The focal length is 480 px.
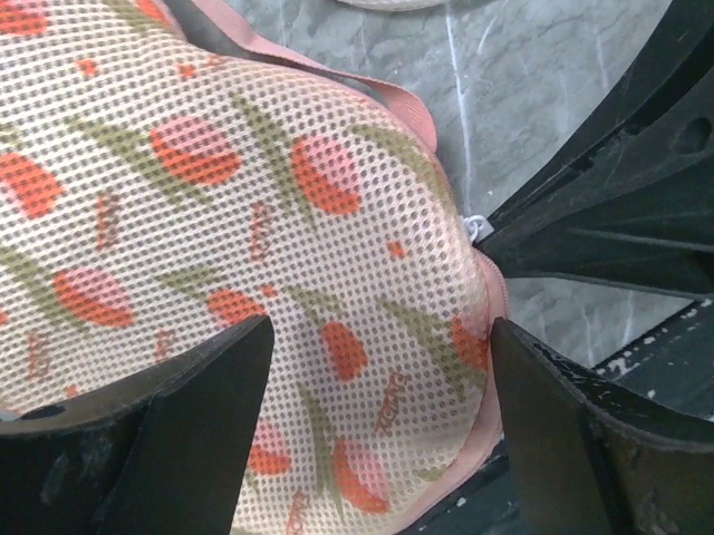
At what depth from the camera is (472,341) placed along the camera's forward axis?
0.145 metres

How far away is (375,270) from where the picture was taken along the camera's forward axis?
0.513ft

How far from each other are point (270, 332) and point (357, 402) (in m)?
0.040

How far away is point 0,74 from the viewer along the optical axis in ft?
0.524

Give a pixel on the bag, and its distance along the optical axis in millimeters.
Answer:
[208,201], 167 millimeters

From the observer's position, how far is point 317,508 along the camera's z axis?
0.177m

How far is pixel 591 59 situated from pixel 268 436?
0.227 m

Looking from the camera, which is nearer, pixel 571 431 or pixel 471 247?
pixel 571 431

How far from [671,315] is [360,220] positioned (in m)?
0.194

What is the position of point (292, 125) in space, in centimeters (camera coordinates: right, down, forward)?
(-2.0, -4.5, 15.5)

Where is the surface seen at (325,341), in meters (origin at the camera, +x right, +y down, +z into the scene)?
(-0.011, 0.026, 0.170)

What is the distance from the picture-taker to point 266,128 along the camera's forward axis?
6.20 inches

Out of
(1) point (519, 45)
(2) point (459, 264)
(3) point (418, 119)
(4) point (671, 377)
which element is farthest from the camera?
(4) point (671, 377)

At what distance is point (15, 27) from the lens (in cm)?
15.8

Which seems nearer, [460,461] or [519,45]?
[460,461]

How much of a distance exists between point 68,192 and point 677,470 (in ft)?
0.592

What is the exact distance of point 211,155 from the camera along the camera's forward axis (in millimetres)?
162

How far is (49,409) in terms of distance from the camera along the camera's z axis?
3.24 inches
